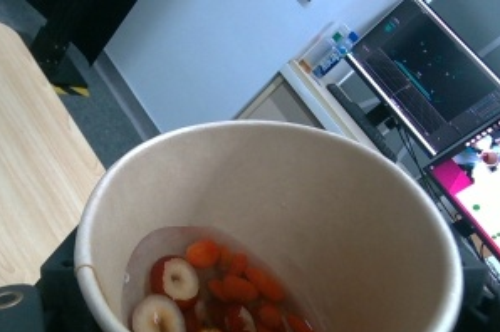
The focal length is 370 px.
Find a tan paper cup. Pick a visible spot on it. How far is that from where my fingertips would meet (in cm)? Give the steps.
Where the fingertips would meet: at (242, 222), depth ≈ 11.2 cm
Tan paper cup: at (281, 183), depth ≈ 11.8 cm
Ahead = object depth - fingertip depth = 11.8 - 11.2 = 0.6 cm
Right of the fingertips ≈ 1.3 cm
Down from the fingertips ≈ -1.2 cm
Distance = √(ahead² + right² + down²) = √(0.6² + 1.3² + (-1.2)²) = 1.9 cm
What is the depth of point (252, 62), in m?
1.437
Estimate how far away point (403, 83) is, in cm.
159.3
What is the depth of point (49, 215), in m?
0.413
